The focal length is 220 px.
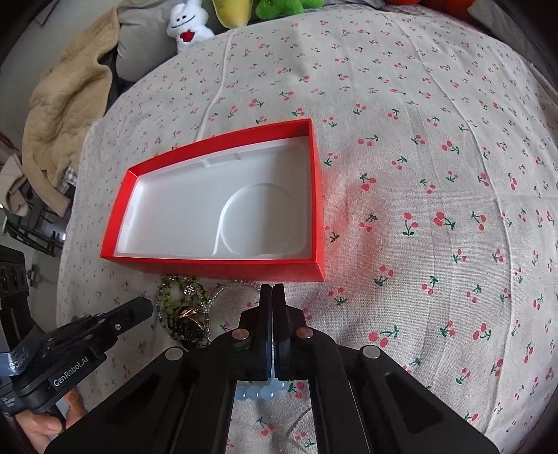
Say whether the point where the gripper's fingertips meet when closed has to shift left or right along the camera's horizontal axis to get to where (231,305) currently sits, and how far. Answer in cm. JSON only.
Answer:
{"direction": "left", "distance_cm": 3.3}

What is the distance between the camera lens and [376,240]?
5.19 inches

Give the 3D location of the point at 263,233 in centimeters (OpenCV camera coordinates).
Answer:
(-0.6, -0.1, 12.9)

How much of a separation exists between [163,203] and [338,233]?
14.2 cm

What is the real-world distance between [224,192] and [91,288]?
263mm

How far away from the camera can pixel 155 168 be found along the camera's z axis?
17.4cm

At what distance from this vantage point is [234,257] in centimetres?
12.9

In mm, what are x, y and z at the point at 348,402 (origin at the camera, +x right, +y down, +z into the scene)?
(21, 46, 43)

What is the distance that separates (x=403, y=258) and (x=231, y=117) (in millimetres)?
222

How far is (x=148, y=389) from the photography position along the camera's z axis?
48 mm

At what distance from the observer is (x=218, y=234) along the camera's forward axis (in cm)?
13.8

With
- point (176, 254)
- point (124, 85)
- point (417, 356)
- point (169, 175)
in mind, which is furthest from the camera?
point (124, 85)

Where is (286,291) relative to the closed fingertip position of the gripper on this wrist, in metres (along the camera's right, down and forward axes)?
(0.008, 0.002, 0.015)

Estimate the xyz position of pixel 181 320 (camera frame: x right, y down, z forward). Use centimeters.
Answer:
(-7.1, 6.6, 14.8)

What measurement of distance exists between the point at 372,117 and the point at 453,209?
0.11m

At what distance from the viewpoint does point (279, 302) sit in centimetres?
9.9

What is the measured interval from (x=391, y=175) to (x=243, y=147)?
11.4 cm

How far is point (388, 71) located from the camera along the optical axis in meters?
0.18

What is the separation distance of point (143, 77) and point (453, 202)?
1.986 feet

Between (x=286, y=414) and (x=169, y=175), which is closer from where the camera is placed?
(x=286, y=414)

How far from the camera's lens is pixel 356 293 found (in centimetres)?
12.4

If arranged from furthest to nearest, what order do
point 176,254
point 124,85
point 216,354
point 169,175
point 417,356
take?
point 124,85
point 169,175
point 176,254
point 417,356
point 216,354

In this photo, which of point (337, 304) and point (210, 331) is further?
point (210, 331)

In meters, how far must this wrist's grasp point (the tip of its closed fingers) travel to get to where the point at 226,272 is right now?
0.03

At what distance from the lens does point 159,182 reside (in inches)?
6.86

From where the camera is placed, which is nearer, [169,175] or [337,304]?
[337,304]

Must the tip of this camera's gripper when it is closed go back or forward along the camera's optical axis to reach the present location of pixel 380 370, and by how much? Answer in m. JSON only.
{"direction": "back", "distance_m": 0.076}
